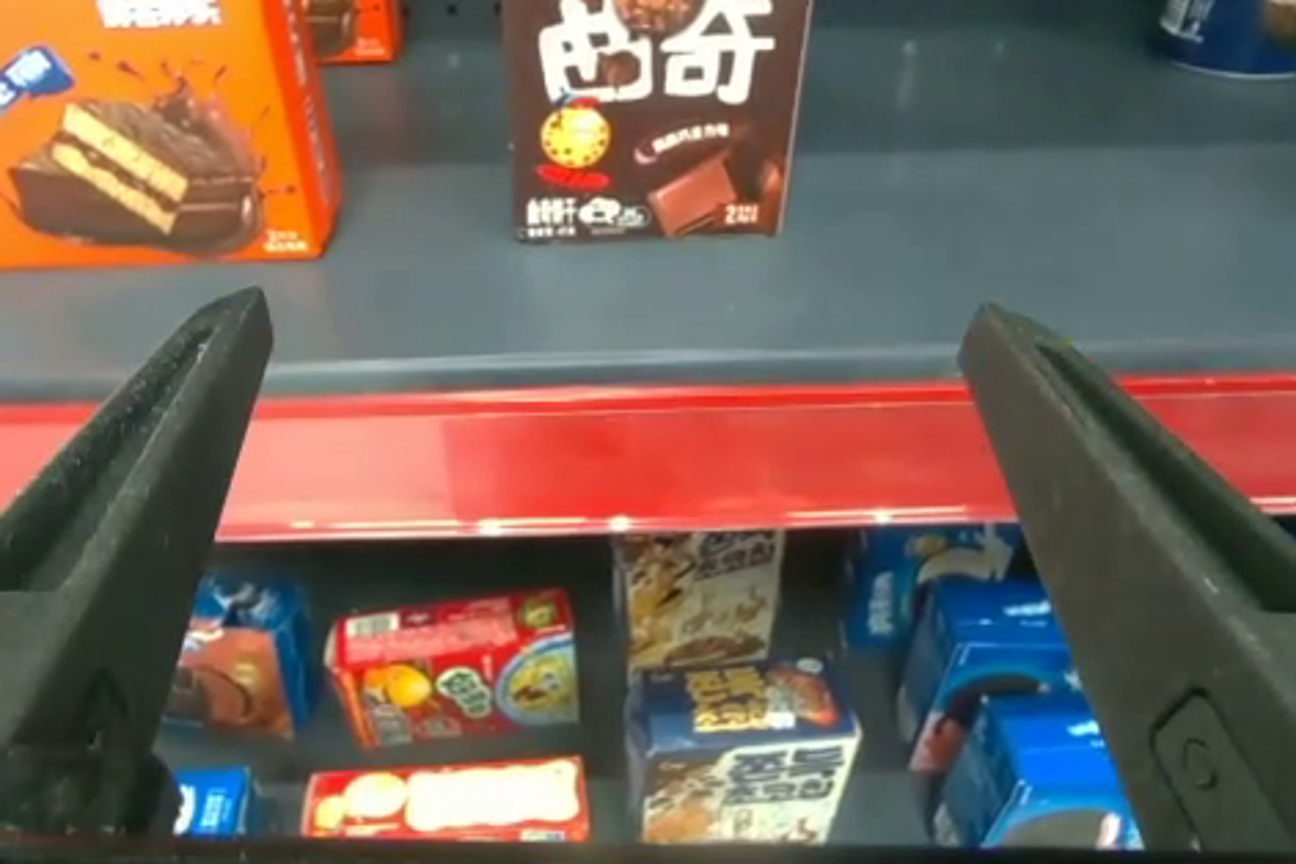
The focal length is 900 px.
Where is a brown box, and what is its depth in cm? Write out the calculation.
Pixel: (661, 53)
Endpoints: (507, 59), (802, 59)
Size in pixels = 802 − 507 = 295 px
True size ≈ 8.8 cm
Depth = focal length × true size / size in pixels = 900 × 8.8 / 295 = 26.8 cm
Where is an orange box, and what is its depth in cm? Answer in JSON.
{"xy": [50, 108], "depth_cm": 27.0}
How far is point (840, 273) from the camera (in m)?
0.29
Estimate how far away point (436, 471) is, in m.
0.25
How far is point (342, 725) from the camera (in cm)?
61.2
